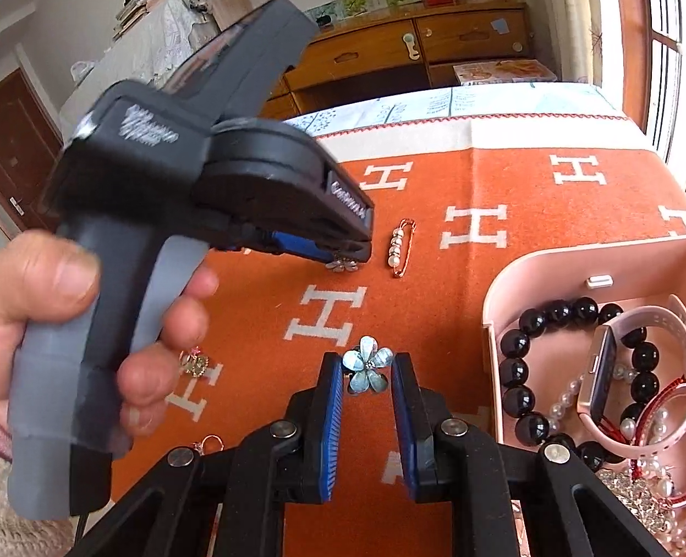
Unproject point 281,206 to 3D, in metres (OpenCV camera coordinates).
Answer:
(-0.019, -0.022, 0.099)

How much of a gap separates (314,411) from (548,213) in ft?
0.692

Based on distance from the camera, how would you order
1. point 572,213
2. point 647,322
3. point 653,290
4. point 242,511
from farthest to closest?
1. point 572,213
2. point 653,290
3. point 647,322
4. point 242,511

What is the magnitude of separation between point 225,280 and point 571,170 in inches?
12.26

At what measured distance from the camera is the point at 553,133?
0.856 ft

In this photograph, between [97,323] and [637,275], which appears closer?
[97,323]

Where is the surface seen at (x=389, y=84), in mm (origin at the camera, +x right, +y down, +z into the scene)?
(148, -661, 1005)

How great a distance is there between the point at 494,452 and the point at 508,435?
7.8cm

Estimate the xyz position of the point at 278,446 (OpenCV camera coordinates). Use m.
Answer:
(-0.015, 0.039, 0.070)

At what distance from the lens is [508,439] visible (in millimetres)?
122

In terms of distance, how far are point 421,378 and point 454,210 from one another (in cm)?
13.2

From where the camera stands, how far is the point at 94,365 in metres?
0.077

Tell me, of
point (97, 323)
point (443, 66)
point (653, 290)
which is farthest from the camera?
point (443, 66)

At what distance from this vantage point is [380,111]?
1.361ft

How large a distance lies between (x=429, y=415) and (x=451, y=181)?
0.225 meters

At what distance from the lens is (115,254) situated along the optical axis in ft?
0.268

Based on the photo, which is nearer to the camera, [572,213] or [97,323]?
[97,323]

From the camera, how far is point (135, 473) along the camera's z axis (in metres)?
0.184

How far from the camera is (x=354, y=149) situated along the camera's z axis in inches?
14.00

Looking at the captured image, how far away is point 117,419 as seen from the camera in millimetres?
83

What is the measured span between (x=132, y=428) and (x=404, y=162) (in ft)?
0.980

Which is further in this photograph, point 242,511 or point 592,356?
point 592,356

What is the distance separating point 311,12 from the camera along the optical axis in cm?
123.4
